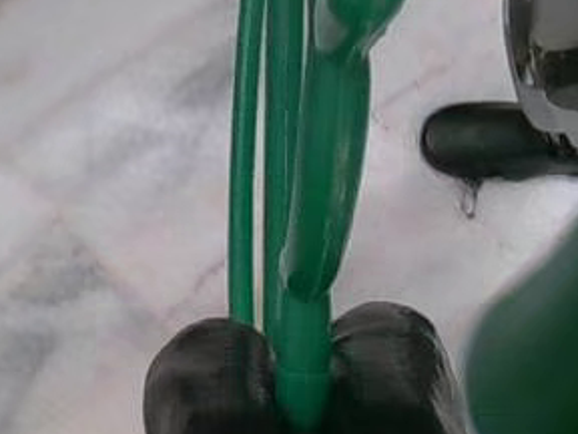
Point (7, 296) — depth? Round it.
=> 72 centimetres
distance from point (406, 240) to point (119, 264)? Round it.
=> 26 centimetres
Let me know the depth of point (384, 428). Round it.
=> 7 centimetres
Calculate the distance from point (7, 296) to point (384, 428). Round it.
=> 70 centimetres
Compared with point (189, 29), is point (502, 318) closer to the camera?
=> Yep
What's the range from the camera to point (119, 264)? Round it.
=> 72 centimetres
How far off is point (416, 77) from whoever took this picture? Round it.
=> 72 centimetres
